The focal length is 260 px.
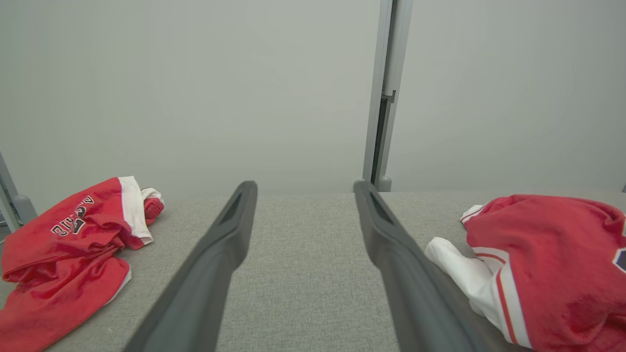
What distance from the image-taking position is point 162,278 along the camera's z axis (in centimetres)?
27.4

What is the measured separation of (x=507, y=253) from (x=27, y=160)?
3.358 ft

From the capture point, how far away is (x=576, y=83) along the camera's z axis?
0.73 metres

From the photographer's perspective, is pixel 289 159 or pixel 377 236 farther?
pixel 289 159

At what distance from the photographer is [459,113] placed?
742 millimetres

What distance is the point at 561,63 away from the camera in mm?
704

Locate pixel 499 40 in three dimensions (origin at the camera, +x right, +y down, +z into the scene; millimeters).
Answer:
(499, -364, 666)

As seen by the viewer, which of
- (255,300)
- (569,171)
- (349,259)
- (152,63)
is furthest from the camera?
(569,171)

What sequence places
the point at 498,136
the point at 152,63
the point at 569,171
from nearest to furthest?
the point at 152,63, the point at 498,136, the point at 569,171

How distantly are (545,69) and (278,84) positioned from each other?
29.96 inches

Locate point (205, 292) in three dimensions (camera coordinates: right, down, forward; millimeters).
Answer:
(-26, 28, 62)

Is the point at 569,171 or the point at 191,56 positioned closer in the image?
the point at 191,56

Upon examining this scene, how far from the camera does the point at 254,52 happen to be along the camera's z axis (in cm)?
61.2

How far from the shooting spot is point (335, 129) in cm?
71.7

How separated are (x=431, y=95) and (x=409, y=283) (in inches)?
29.93

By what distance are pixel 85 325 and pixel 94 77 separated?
23.86 inches

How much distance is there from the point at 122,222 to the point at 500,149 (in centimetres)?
97.3

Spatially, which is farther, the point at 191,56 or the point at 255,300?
the point at 191,56

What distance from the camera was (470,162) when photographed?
81.6cm

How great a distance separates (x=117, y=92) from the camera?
0.61 metres

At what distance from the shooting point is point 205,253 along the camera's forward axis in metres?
0.07

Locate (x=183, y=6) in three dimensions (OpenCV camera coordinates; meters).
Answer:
(-0.288, -0.378, 0.556)

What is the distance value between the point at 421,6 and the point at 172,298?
77.6 centimetres
